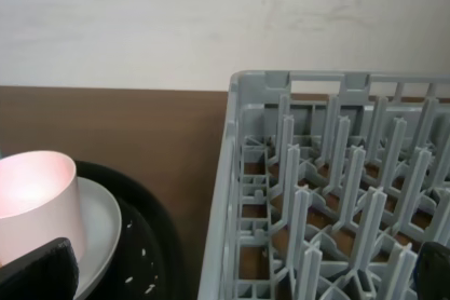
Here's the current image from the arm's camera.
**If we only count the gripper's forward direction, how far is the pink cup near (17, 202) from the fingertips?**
approximately 15.9 cm

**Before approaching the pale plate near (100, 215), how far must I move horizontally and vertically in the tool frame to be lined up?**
left 13.6 cm and down 14.3 cm

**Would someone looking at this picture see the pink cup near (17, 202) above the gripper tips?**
yes

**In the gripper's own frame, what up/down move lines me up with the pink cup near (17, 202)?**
down 10.0 cm

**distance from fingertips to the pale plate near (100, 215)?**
approximately 27.9 cm

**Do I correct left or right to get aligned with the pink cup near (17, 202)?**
left

